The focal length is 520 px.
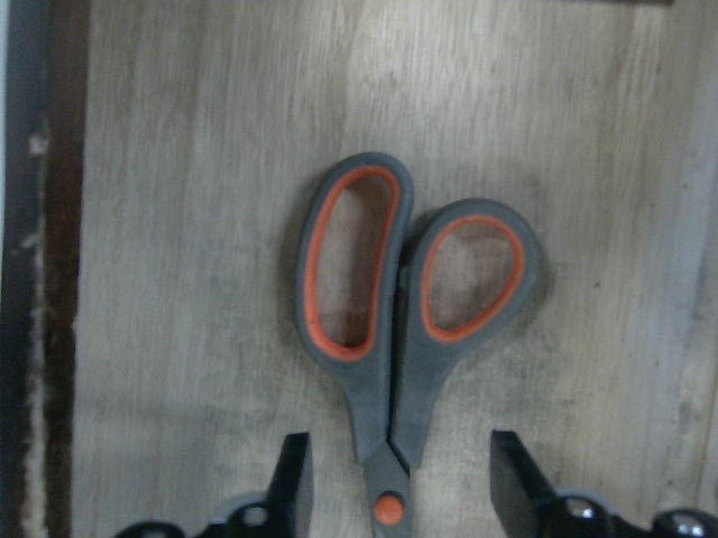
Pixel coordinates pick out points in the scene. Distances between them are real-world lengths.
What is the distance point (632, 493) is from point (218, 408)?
138 millimetres

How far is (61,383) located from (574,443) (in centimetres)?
15.7

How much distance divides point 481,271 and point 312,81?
85 mm

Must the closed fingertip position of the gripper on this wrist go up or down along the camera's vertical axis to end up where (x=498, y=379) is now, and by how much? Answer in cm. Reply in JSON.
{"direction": "up", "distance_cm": 2.1}

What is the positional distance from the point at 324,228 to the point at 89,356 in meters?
0.10

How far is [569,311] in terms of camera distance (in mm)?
174

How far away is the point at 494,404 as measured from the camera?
0.588 feet

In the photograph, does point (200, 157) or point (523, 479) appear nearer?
point (523, 479)

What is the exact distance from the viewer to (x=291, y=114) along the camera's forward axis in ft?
0.57

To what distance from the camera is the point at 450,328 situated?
177mm

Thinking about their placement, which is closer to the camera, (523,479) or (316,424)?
(523,479)

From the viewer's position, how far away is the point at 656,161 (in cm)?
16.4

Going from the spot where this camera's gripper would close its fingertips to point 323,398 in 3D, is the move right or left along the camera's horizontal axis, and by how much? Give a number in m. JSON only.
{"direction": "left", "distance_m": 0.025}

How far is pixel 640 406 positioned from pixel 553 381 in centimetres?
2.7

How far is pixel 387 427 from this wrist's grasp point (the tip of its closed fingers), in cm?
1.8

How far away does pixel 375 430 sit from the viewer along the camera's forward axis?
17.6 cm

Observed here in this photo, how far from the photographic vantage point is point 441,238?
0.17 metres

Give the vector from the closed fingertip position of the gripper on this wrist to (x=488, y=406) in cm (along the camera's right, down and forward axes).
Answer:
(3.2, -1.1, 1.9)

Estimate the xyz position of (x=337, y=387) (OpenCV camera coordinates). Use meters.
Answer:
(-0.008, 0.041, 0.182)

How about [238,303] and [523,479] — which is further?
[238,303]

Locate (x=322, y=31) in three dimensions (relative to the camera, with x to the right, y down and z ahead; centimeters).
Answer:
(-1.2, -7.8, 17.0)

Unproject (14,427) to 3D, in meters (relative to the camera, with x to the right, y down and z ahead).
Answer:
(-0.068, 0.031, 0.102)

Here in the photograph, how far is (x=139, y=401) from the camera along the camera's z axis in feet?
0.61

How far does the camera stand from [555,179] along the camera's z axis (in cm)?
17.0
